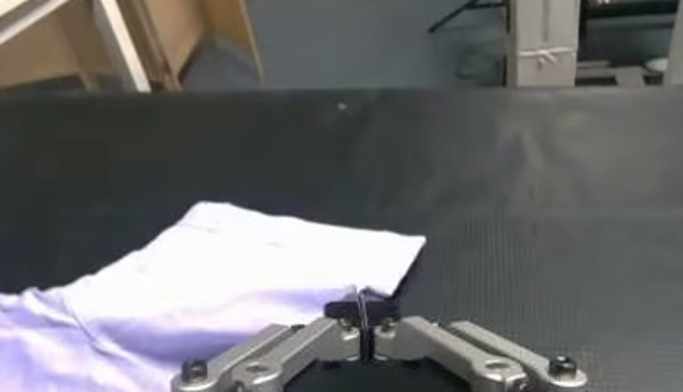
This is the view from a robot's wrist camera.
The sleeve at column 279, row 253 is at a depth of 30.1 cm.
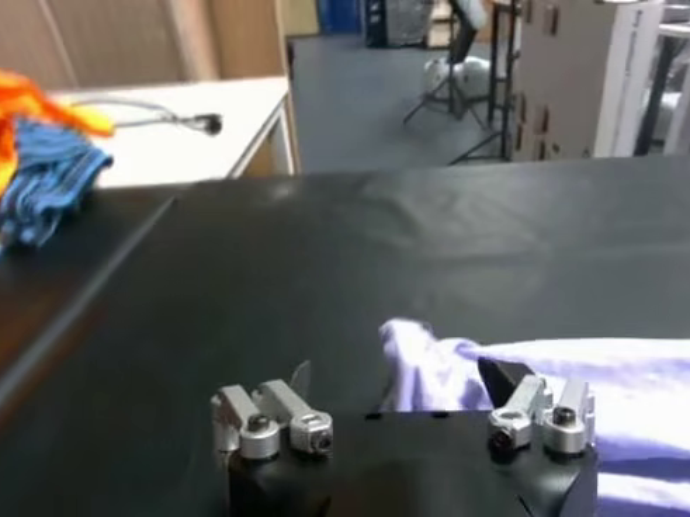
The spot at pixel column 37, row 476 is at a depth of 25.1 cm.
